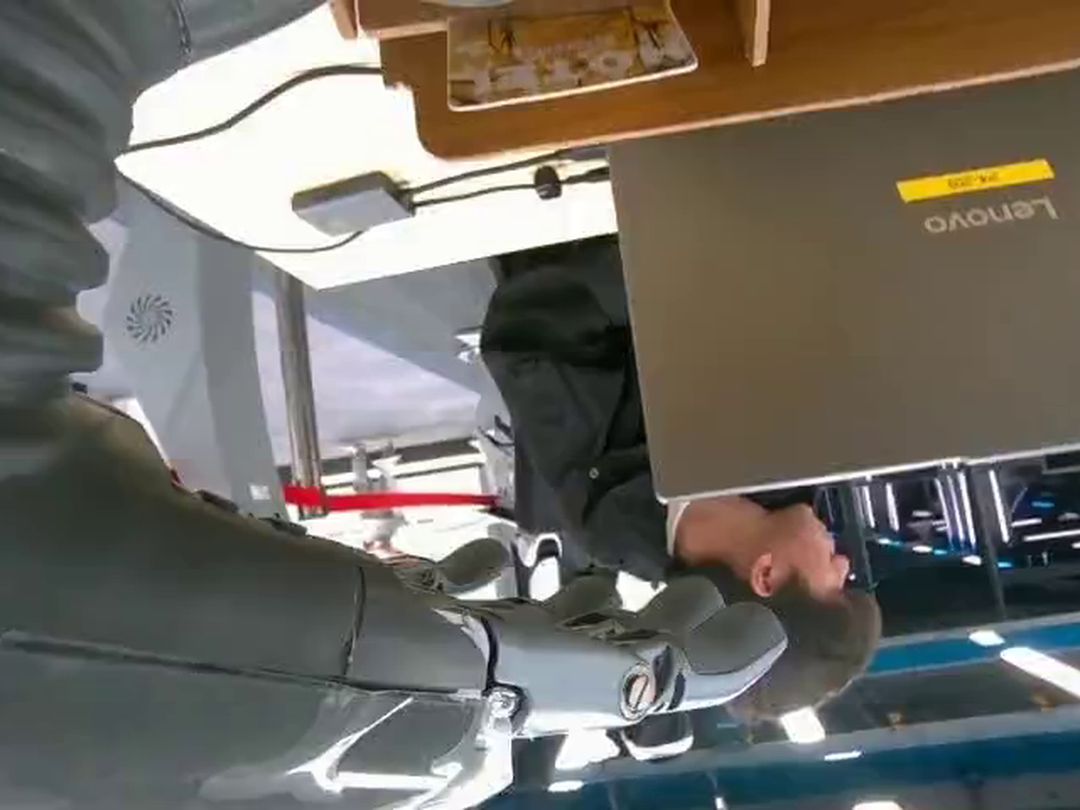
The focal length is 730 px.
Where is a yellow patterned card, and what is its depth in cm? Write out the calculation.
Position in the image: (518, 58)
Edges: (449, 65), (689, 42)
Size in pixels = √((689 - 449)² + (65 - 42)²) = 241 px
True size ≈ 5.3 cm
Depth = focal length · true size / size in pixels = 730 · 5.3 / 241 = 16.1 cm
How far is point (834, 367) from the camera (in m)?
0.320
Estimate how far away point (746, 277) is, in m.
0.346
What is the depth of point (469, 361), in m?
4.219
